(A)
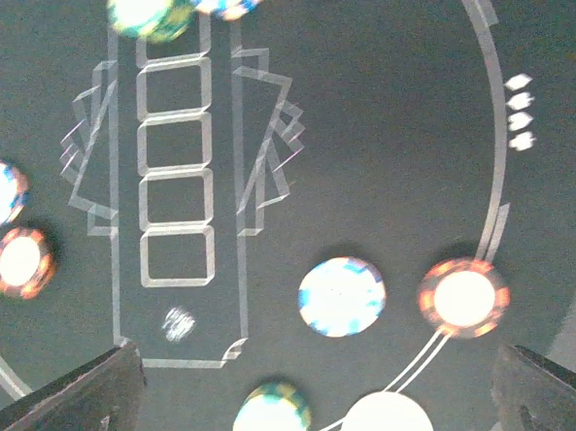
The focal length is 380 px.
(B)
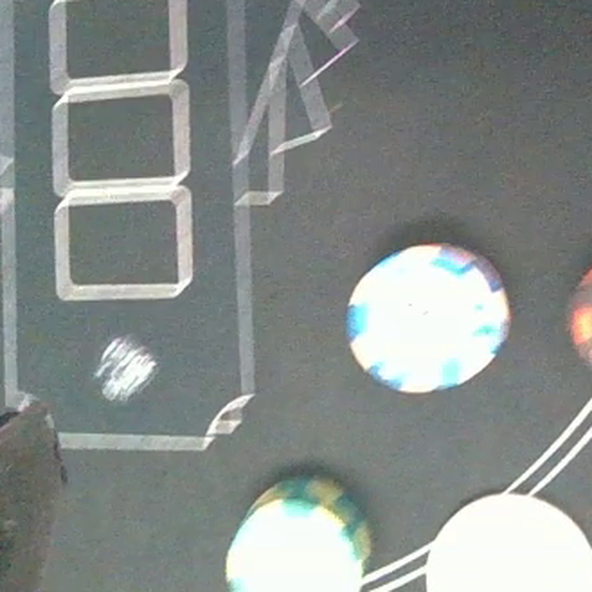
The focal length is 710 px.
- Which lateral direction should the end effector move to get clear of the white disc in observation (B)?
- Left
